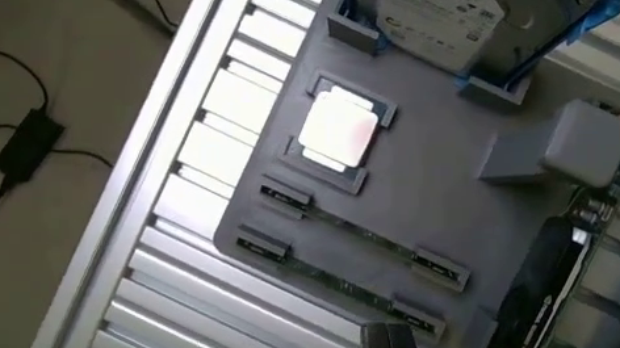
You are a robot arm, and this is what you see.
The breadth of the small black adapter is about 9.3 cm.
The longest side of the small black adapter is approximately 17.5 cm.
